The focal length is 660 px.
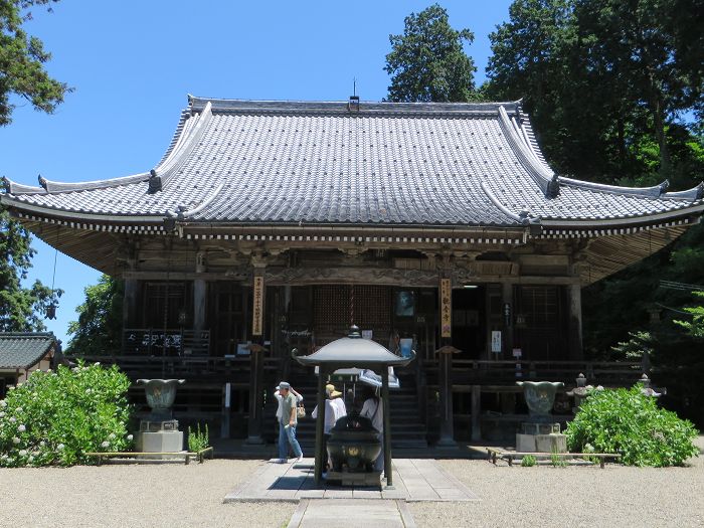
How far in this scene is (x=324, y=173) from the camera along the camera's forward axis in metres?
19.5

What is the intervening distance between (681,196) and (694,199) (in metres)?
0.54

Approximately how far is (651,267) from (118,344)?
23597 mm

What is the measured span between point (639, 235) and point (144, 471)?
1275cm

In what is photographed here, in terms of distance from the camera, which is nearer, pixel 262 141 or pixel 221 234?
pixel 221 234

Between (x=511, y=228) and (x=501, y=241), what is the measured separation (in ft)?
1.60

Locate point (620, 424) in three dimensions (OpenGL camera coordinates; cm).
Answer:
(519, -312, -1273)

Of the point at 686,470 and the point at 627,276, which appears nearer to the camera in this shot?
the point at 686,470

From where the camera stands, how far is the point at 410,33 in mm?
46219

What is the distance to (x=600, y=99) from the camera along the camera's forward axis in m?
33.1

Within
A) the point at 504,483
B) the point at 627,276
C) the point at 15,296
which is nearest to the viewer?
the point at 504,483

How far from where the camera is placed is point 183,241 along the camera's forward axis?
17.4 metres

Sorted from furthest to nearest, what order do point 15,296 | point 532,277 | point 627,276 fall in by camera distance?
point 15,296, point 627,276, point 532,277

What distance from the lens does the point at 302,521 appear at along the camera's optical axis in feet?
23.4

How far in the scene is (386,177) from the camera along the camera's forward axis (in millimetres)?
19297

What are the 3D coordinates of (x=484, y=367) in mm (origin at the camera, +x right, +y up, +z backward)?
(3665, -2871, -18219)

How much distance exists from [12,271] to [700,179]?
3380cm

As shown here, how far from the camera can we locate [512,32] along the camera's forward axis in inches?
1545

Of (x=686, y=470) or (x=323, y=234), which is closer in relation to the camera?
(x=686, y=470)

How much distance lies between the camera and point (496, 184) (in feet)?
62.3

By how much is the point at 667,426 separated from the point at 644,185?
15.0 meters

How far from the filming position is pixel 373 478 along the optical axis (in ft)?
30.2

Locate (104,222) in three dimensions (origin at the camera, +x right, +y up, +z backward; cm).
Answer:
(-561, 93, -1488)
